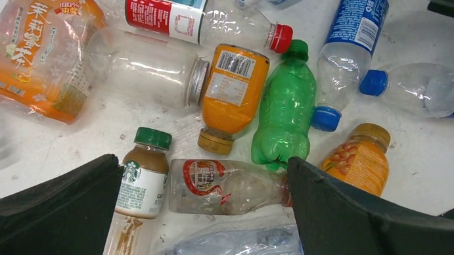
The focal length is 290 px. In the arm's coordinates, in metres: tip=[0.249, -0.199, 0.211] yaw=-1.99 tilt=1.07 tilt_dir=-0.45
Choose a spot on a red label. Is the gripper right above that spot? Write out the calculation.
Red label: at (192, 177)
Going straight down, the gripper lands at: (201, 170)
Offset right in the picture ≈ -0.009 m
Offset up in the picture ≈ -0.007 m
Picture right, in the arm's axes = (cos(yaw), sin(yaw)) = (cos(-1.99), sin(-1.99)) = (-0.407, -0.913)
Picture up, in the arm's axes = (-sin(yaw), cos(yaw)) = (0.913, -0.407)
Move = offset right × picture right + offset up × picture up = -0.009 × (-0.407, -0.913) + (-0.007) × (0.913, -0.407) = (-0.003, 0.011) m
Target = tip + move = (0.249, -0.199) + (-0.003, 0.011) = (0.246, -0.188) m
Length of the move = √((-0.003)² + 0.011²) = 0.011 m
Lined up (within 0.02 m)? 0.011 < 0.02, so yes
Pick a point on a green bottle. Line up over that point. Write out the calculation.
Green bottle: at (284, 108)
Going straight down, the gripper lands at: (201, 170)
Offset right in the picture ≈ 0.088 m
Offset up in the picture ≈ 0.065 m
Picture right, in the arm's axes = (cos(yaw), sin(yaw)) = (cos(-1.99), sin(-1.99)) = (-0.407, -0.913)
Picture up, in the arm's axes = (-sin(yaw), cos(yaw)) = (0.913, -0.407)
Move = offset right × picture right + offset up × picture up = 0.088 × (-0.407, -0.913) + 0.065 × (0.913, -0.407) = (0.024, -0.107) m
Target = tip + move = (0.249, -0.199) + (0.024, -0.107) = (0.273, -0.306) m
Length of the move = √(0.024² + (-0.107)²) = 0.110 m
Lined up already (within 0.02 m)? 0.110 ≥ 0.02, so no
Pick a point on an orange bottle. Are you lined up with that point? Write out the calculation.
Orange bottle: at (232, 93)
Going straight down, the gripper lands at: (201, 170)
Offset right in the picture ≈ 0.032 m
Offset up in the picture ≈ 0.079 m
Picture right, in the arm's axes = (cos(yaw), sin(yaw)) = (cos(-1.99), sin(-1.99)) = (-0.407, -0.913)
Picture up, in the arm's axes = (-sin(yaw), cos(yaw)) = (0.913, -0.407)
Move = offset right × picture right + offset up × picture up = 0.032 × (-0.407, -0.913) + 0.079 × (0.913, -0.407) = (0.059, -0.061) m
Target = tip + move = (0.249, -0.199) + (0.059, -0.061) = (0.308, -0.260) m
Length of the move = √(0.059² + (-0.061)²) = 0.085 m
Lined up (within 0.02 m)? 0.085 ≥ 0.02, so no
